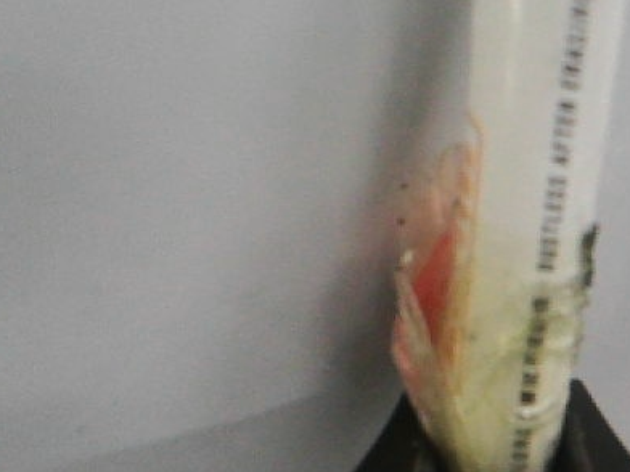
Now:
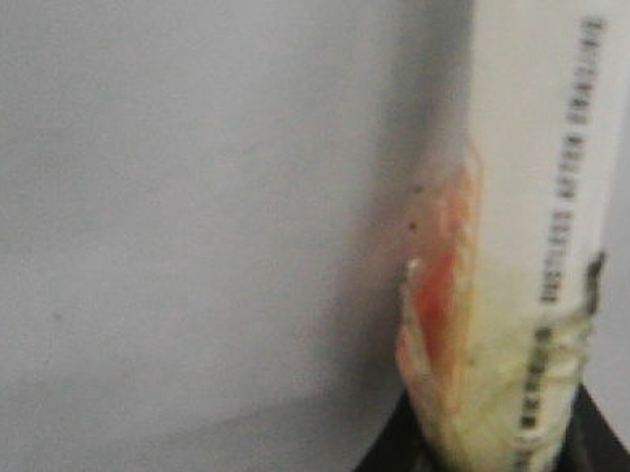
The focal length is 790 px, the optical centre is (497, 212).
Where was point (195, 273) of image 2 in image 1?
[210, 388]
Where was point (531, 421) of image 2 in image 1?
moved
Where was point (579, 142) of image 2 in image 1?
moved
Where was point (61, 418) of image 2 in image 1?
out of view
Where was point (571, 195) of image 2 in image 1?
moved
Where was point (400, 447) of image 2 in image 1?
on the gripper
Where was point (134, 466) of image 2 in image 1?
out of view
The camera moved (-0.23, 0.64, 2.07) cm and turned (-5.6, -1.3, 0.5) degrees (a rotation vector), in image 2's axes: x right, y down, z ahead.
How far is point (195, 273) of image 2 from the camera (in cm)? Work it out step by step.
In image 1: (210, 388)
Lens distortion: small
Corrected for the turn = (210, 388) rotated by (5.6, 1.3, -0.5) degrees = (236, 310)
Disparity in x = 236 - 195 = 41 px
Pixels from centre = 236 - 497 = -261 px
Depth = (focal length × move right - pixels from centre × move ahead) / disparity = (790 × (-0.23) - (-261) × 2.07) / 41 = (-181.7 - (-540.27)) / 41 = 358.57 / 41 = 8.7 cm
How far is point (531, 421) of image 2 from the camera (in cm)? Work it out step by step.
In image 1: it moved, so can't triangulate
Estimated depth ≈ 8.3 cm
